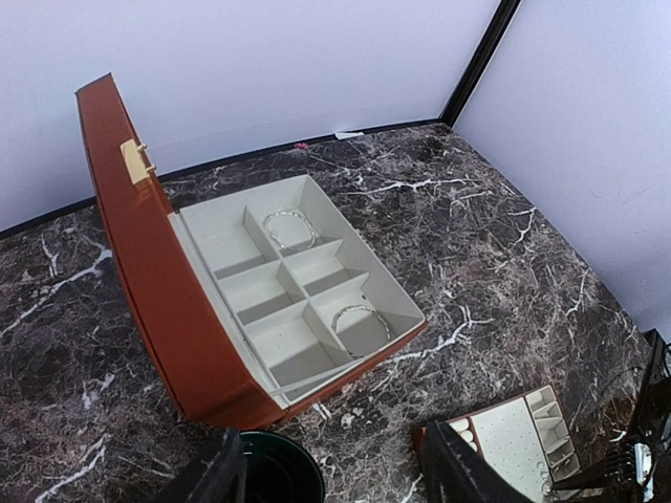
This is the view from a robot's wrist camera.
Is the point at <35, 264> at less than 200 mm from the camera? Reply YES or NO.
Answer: NO
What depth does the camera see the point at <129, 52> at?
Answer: That's 313 mm.
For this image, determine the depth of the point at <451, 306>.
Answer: 448 mm from the camera.
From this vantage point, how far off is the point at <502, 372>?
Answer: 403 mm, roughly.
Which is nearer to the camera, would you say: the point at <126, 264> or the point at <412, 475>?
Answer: The point at <126, 264> is in front.
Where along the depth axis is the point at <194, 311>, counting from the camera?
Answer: Looks like 122 mm.
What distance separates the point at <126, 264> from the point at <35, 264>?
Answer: I'd say 320 mm.
